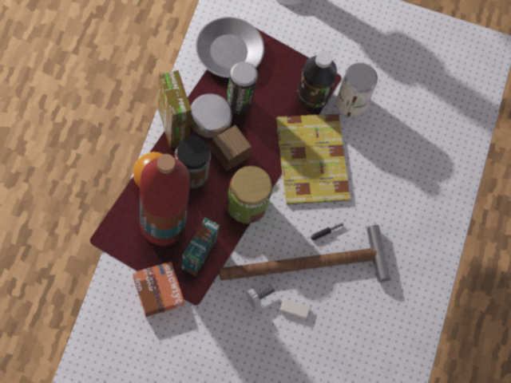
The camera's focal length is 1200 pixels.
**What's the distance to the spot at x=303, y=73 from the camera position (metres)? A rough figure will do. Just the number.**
2.4

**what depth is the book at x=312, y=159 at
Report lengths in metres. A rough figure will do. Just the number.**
2.4

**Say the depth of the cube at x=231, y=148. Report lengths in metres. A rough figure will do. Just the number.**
2.4

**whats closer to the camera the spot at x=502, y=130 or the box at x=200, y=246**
box at x=200, y=246

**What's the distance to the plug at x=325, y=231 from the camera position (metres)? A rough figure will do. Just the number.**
2.4

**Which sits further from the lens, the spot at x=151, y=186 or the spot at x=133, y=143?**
spot at x=133, y=143

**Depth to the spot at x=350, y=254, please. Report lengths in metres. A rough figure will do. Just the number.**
2.3

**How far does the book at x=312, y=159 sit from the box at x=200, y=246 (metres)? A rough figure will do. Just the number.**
0.3

